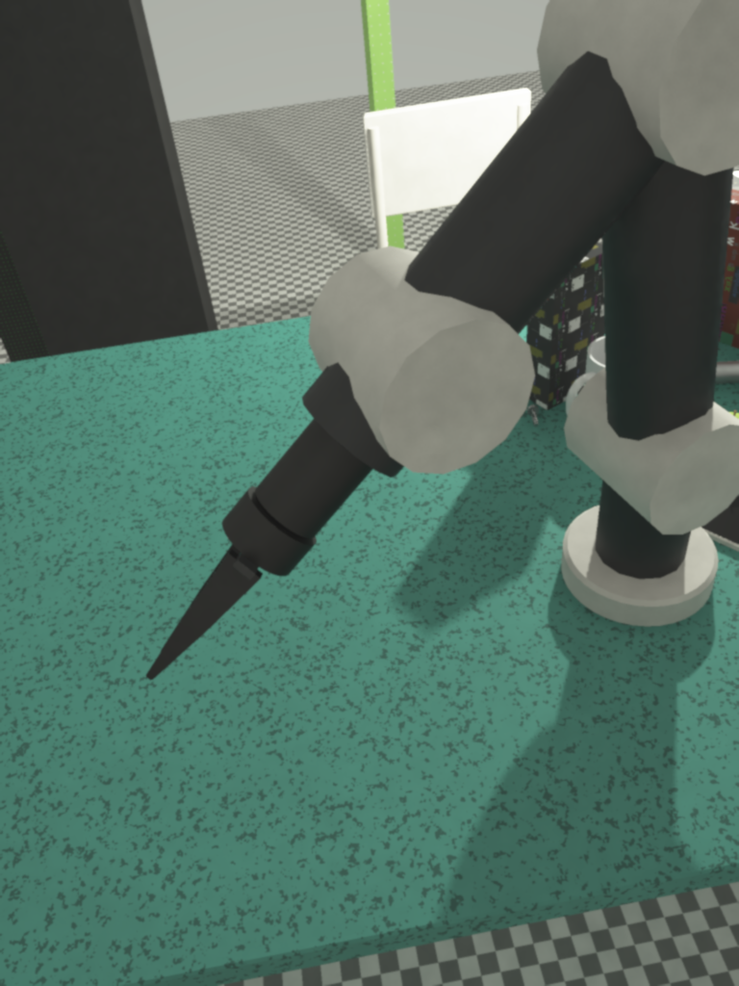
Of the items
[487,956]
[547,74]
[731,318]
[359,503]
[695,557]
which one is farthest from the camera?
[487,956]

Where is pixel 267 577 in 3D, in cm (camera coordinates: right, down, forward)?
(-10.6, 8.7, 86.8)

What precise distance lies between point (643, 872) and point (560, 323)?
23.27 inches

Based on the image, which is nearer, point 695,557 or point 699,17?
point 699,17

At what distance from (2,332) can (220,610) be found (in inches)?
79.77

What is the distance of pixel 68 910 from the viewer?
0.627m

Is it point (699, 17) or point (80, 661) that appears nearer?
point (699, 17)

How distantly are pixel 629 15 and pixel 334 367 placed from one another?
260 mm

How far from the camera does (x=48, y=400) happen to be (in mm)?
1161

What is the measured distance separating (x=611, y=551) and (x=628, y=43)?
44.1cm

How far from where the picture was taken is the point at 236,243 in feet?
11.753

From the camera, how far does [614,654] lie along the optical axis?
2.485 feet

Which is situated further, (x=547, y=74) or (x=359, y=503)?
(x=359, y=503)

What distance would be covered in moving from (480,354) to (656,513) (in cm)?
26.0

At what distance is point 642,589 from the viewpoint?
766 mm

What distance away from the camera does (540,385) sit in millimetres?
1031

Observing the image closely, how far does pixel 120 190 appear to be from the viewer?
1762 millimetres

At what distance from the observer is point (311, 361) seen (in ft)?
3.857

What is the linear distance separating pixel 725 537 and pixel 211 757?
537mm

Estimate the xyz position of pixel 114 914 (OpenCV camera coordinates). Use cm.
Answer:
(-18.9, 31.1, 62.2)

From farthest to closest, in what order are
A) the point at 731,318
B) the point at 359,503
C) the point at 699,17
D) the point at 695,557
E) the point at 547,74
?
the point at 731,318
the point at 359,503
the point at 695,557
the point at 547,74
the point at 699,17

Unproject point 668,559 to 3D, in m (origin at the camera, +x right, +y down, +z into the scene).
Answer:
(0.270, 0.061, 0.762)

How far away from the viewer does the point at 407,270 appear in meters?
0.541
